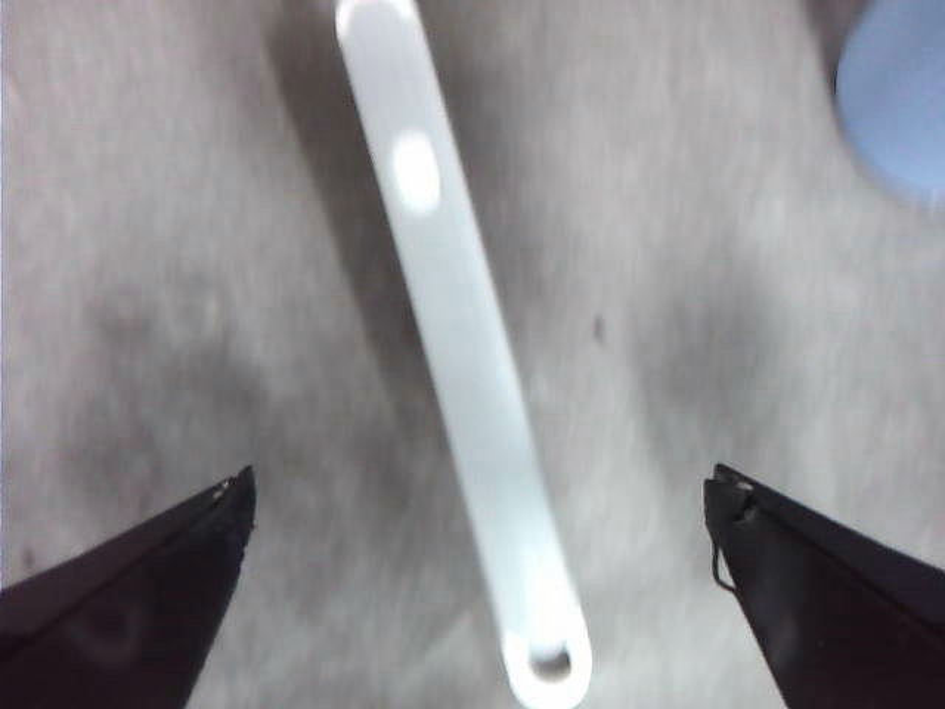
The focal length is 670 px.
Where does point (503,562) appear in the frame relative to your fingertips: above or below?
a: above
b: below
b
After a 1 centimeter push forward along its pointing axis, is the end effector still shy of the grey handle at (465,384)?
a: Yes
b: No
a
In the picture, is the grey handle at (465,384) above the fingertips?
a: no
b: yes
b
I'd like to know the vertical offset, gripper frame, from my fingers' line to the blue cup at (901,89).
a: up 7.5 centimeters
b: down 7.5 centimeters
a
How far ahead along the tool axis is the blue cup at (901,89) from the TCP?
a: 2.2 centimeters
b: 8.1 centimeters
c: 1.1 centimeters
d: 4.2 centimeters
d
